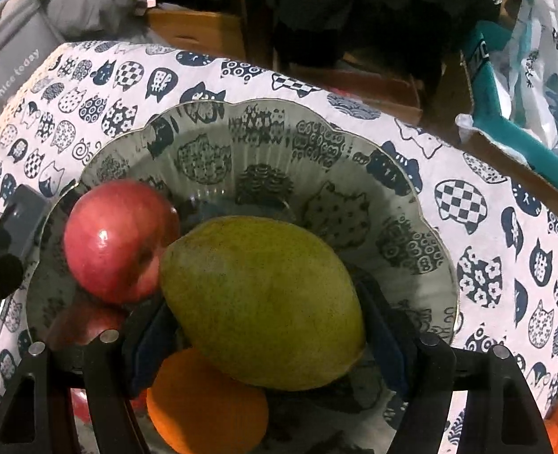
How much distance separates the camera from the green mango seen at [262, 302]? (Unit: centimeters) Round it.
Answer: 8 cm
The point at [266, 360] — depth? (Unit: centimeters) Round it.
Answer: 8 cm
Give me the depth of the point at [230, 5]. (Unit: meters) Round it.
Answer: 0.47 m
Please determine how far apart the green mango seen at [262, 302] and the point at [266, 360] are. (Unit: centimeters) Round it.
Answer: 2 cm
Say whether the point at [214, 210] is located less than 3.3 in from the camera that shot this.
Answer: no
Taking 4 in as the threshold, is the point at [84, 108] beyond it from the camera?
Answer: yes
